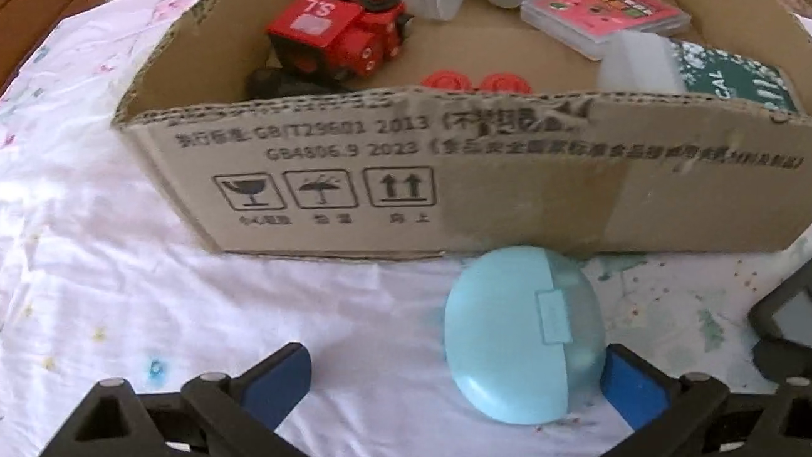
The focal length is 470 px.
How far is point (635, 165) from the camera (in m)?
0.123
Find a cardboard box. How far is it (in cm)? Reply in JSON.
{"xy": [492, 187], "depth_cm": 13.3}
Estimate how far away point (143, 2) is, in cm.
28.9
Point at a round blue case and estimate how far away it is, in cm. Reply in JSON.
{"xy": [523, 333], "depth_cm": 13.4}
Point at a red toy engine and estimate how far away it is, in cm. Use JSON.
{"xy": [341, 29], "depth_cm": 17.7}
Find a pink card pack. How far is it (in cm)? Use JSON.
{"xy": [604, 14], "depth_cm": 21.2}
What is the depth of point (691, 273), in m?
0.167
